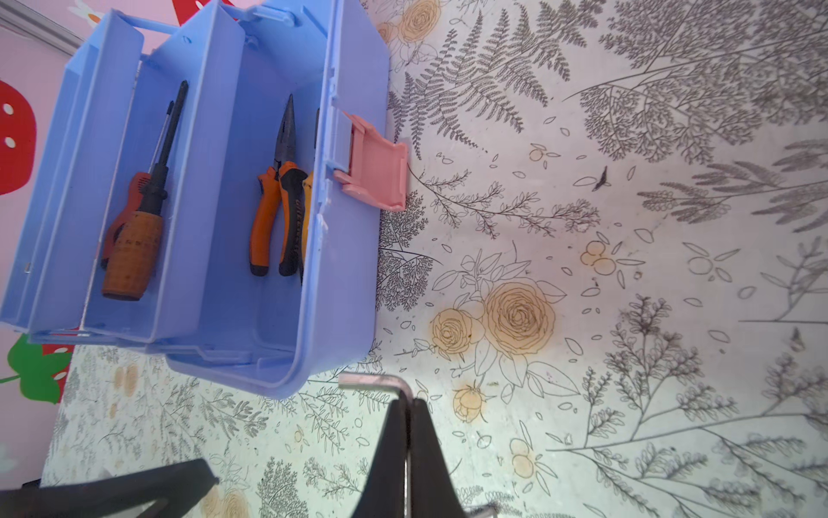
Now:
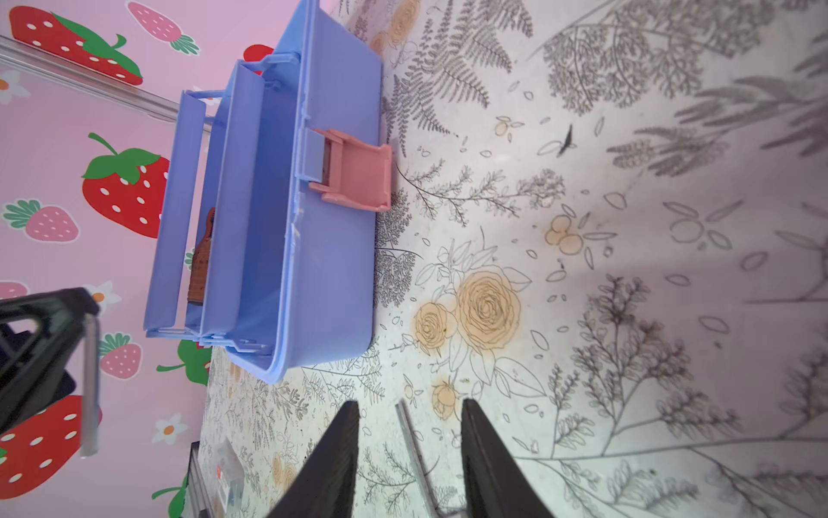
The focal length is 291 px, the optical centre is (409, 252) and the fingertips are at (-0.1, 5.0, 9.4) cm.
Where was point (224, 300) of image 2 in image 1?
[184, 297]
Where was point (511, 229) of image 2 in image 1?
[546, 247]
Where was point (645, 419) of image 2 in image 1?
[667, 408]
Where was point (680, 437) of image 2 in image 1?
[694, 420]
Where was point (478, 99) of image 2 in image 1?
[510, 122]
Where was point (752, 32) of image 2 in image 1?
[747, 130]
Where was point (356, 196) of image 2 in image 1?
[374, 192]
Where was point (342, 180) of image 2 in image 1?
[362, 173]
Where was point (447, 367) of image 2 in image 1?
[472, 371]
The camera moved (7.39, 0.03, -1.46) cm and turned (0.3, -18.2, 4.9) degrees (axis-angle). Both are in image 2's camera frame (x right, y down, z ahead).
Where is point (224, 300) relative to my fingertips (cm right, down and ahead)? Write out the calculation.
Same point in image 1: (184, 297)
Lens distortion: small
Corrected for the turn = (184, 297) rotated by (-0.3, 18.2, -4.9) degrees = (309, 304)
Parallax in x = 309 - 224 = 85 px
Pixels from centre = 309 - 409 = -100 px
Depth = (focal length * move right - pixels from centre * move ahead) / parallax = (291 * 7.39 - (-100) * (-1.46)) / 85 = (2150.49 - 146) / 85 = 2004.49 / 85 = 23.6 cm
Right of the camera: about -15.1 cm
Down from the camera: about 3.7 cm
Offset = (right, down, depth) - fingertips = (-15.1, 3.7, 23.6) - (-0.1, 5.0, 9.4) = (-15.0, -1.3, 14.2) cm
Would closing now pinch that exact spot? no
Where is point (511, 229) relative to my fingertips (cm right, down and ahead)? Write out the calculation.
Same point in image 1: (546, 247)
Lens distortion: small
Corrected for the turn = (546, 247) rotated by (-0.3, 18.2, -4.9) degrees = (683, 228)
Parallax in x = 683 - 511 = 172 px
Pixels from centre = 683 - 409 = 274 px
Depth = (focal length * move right - pixels from centre * move ahead) / parallax = (291 * 7.39 - 274 * (-1.46)) / 172 = (2150.49 - (-400.04)) / 172 = 2550.53 / 172 = 14.8 cm
Right of the camera = (x - centre x) * depth / focal length = (511 - 409) * 14.8 / 291 = 5.2 cm
Down from the camera = (y - centre y) * depth / focal length = (229 - 252) * 14.8 / 291 = -1.2 cm
Offset = (right, down, depth) - fingertips = (5.2, -1.2, 14.8) - (-0.1, 5.0, 9.4) = (5.3, -6.2, 5.4) cm
Would closing now pinch that exact spot? no
